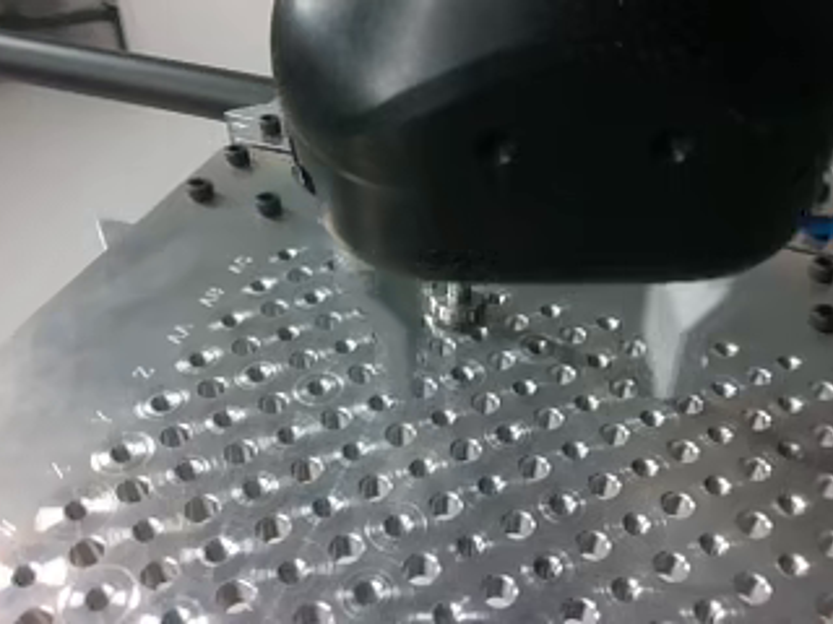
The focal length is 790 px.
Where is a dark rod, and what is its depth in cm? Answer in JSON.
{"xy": [134, 79], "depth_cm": 47.1}
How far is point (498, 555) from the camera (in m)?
0.204
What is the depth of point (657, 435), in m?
0.237
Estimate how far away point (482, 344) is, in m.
0.263
